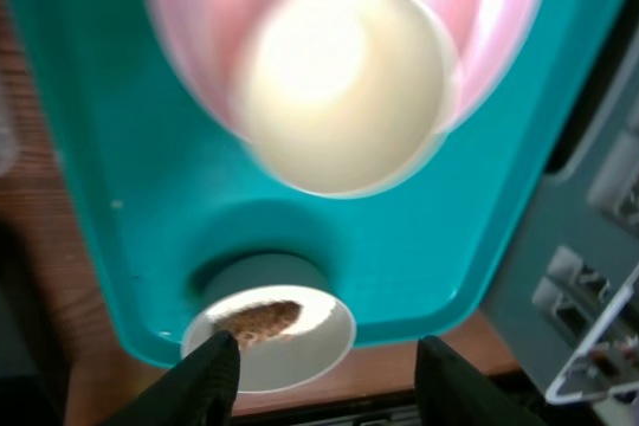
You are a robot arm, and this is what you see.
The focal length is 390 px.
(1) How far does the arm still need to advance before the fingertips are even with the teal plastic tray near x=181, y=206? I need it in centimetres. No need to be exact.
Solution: Still 15 centimetres.
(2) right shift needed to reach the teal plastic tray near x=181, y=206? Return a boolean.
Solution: false
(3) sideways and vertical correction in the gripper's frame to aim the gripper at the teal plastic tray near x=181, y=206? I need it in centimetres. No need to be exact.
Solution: Shift 9 centimetres to the left and 3 centimetres down.
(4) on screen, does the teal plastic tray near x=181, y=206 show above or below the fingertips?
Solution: The teal plastic tray near x=181, y=206 appears above the fingertips in the picture.
